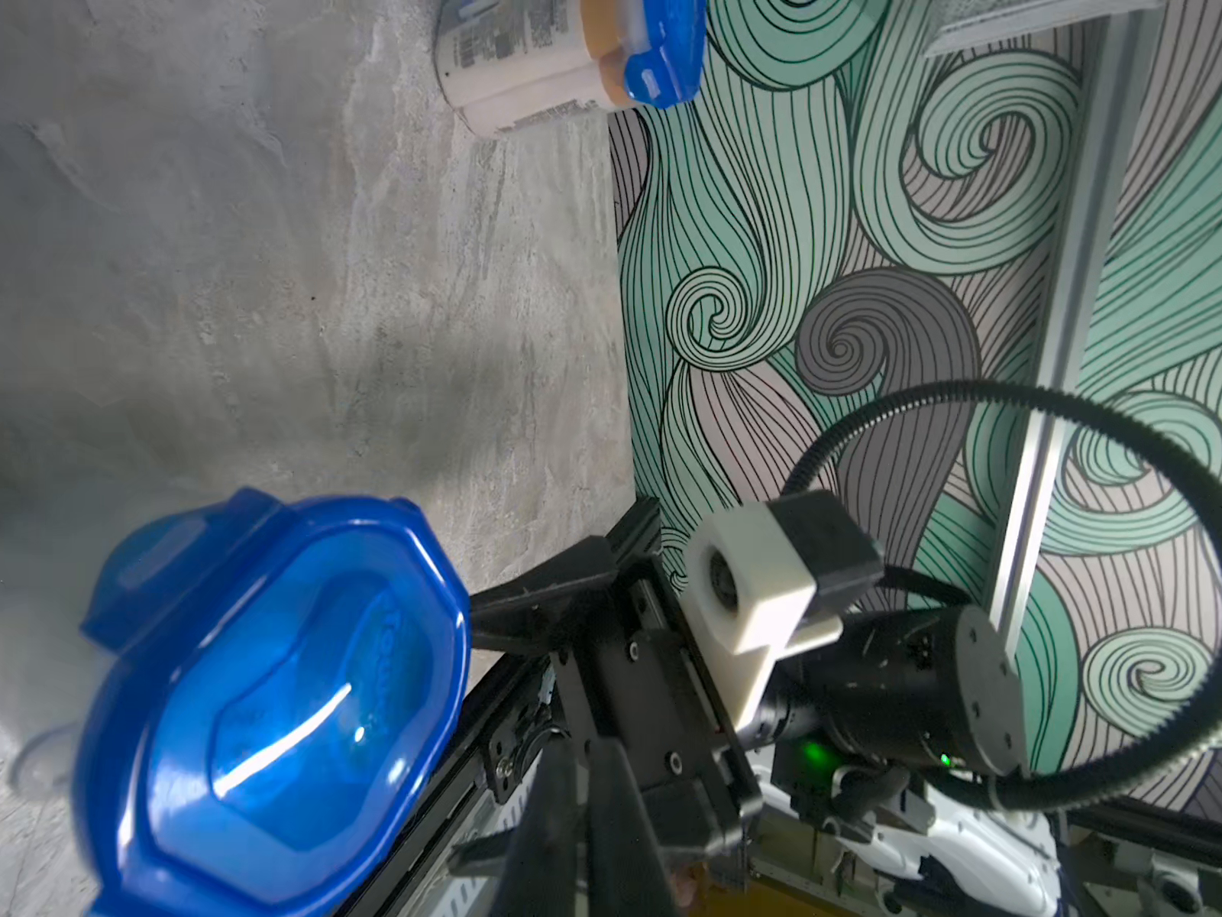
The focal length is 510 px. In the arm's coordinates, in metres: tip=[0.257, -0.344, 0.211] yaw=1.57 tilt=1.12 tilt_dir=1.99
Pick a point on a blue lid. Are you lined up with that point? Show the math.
Blue lid: at (664, 71)
Going straight down, the gripper lands at: (369, 686)
Offset right in the picture ~ 0.184 m
Offset up in the picture ~ 0.222 m
Picture right, in the arm's axes = (cos(yaw), sin(yaw)) = (cos(1.57), sin(1.57)) = (0.001, 1.000)
Picture up, in the arm's axes = (-sin(yaw), cos(yaw)) = (-1.000, 0.001)
Move = offset right * picture right + offset up * picture up = 0.184 * (0.001, 1.000) + 0.222 * (-1.000, 0.001) = (-0.222, 0.184) m
Goal = tip + move = (0.257, -0.344) + (-0.222, 0.184) = (0.035, -0.160) m
Length of the move = sqrt((-0.222)**2 + 0.184**2) = 0.288 m
Lined up (within 0.02 m)? 0.288 >= 0.02, so no
